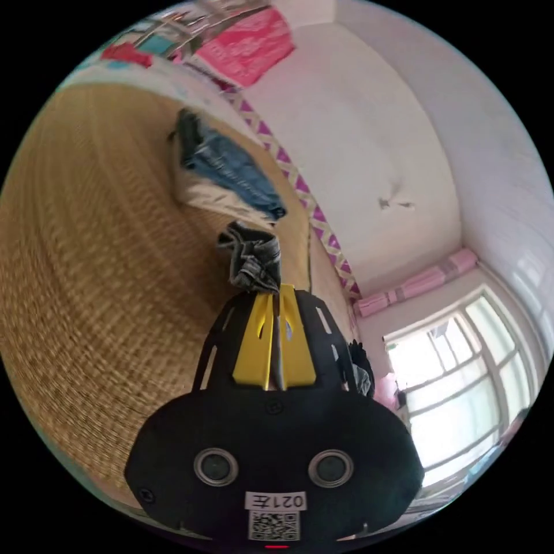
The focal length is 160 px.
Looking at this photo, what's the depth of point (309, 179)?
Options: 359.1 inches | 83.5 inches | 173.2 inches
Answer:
83.5 inches
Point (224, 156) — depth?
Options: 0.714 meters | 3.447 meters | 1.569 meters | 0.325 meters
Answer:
0.325 meters
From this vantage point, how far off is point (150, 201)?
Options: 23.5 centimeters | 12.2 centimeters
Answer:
23.5 centimeters
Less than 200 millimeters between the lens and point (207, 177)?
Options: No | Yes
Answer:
No
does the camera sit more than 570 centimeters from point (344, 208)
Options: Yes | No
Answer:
No
